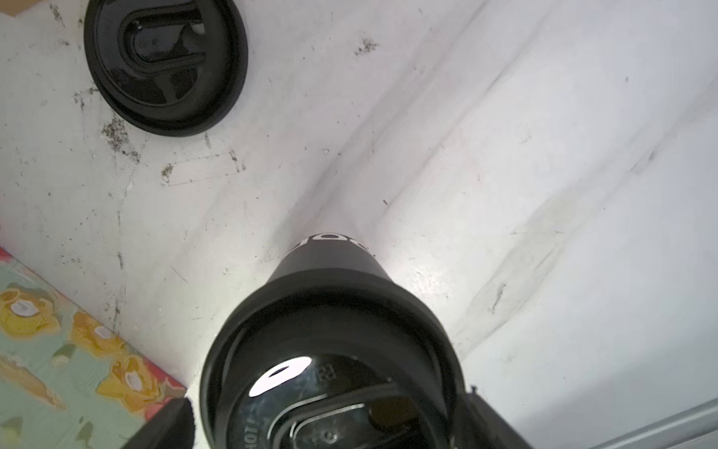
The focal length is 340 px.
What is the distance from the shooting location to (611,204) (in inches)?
8.93

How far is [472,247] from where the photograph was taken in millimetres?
224

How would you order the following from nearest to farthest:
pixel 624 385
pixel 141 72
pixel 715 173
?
pixel 141 72
pixel 715 173
pixel 624 385

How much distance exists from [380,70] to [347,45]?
0.075ft

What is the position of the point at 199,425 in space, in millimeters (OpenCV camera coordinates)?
(-117, 137, 235)

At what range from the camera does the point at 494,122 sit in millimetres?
209

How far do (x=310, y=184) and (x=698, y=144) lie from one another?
23.1cm

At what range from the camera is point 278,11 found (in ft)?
0.602

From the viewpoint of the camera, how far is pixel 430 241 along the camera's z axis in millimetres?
221

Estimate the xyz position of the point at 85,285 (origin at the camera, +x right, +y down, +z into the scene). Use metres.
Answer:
(-0.183, 0.038, 0.205)

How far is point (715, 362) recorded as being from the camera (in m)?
0.258

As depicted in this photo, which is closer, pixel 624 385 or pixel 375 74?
pixel 375 74

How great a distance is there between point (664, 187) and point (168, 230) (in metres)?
0.308

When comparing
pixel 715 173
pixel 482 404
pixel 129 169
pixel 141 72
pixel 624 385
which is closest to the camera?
pixel 482 404

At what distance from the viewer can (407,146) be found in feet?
0.679

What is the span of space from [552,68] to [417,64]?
0.254ft

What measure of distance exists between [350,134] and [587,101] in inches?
5.43

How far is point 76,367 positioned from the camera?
177mm

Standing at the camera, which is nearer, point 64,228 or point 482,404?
point 482,404

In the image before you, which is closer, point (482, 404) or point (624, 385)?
point (482, 404)

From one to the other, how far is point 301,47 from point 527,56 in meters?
0.128

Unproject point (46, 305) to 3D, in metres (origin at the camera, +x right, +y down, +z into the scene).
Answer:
(-0.198, 0.048, 0.191)

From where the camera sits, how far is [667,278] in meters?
0.241
